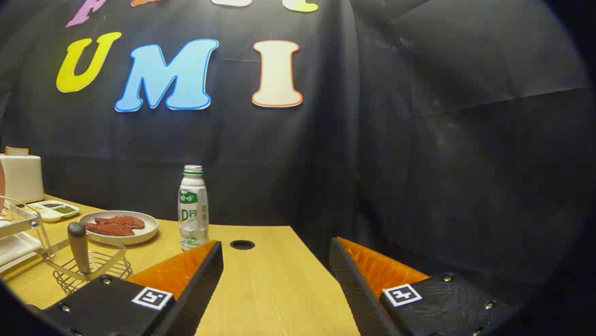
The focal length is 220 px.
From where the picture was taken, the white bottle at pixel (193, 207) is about thirty-six centimetres away.
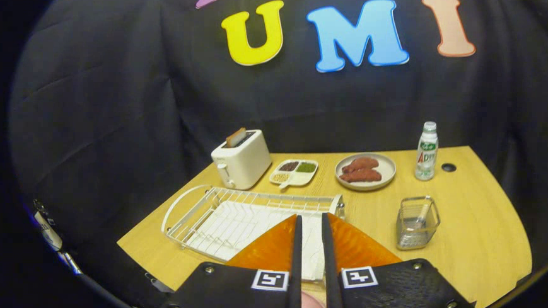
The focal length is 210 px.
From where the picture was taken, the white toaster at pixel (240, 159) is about sixty-six centimetres away.
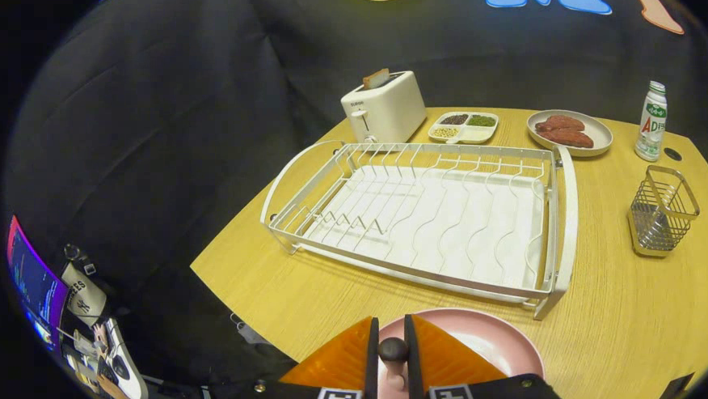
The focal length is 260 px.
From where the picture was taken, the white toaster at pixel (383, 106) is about fifty-two centimetres away.
